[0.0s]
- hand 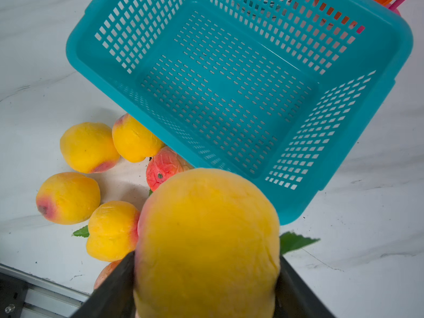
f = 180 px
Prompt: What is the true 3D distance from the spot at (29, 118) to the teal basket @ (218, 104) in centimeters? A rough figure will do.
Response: 37 centimeters

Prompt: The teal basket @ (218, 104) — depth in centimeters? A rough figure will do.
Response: 32 centimeters

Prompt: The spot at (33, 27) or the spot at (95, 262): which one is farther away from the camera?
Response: The spot at (33, 27)

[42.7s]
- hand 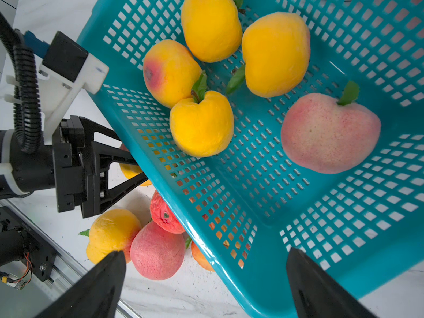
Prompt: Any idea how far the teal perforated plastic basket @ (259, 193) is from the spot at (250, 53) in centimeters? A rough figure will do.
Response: 16 centimeters

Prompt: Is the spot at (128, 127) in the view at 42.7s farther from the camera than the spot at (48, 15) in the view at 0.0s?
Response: Nope

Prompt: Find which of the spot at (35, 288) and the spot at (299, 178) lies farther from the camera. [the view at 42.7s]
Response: The spot at (35, 288)

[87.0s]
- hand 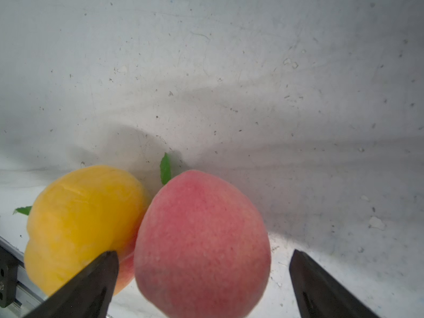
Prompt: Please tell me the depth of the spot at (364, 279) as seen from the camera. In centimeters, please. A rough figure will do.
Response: 12 centimeters

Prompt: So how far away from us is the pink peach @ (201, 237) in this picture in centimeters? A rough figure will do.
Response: 8 centimeters

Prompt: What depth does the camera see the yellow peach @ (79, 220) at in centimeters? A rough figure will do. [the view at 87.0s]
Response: 9 centimeters

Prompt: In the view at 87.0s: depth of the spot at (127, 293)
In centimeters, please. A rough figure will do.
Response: 17 centimeters

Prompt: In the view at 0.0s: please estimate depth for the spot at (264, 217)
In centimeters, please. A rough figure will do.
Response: 8 centimeters

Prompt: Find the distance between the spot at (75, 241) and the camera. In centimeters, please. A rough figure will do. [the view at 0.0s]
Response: 30 centimeters

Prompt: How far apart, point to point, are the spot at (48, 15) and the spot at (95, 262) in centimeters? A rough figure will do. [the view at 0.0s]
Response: 47 centimeters

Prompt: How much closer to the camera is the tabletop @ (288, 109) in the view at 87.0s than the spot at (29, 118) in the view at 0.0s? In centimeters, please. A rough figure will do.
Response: 22 centimeters

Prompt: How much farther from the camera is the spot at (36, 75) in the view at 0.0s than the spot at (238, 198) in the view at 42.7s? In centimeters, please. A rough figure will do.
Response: 9 centimeters

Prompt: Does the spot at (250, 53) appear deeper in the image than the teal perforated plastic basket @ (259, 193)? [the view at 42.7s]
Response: Nope

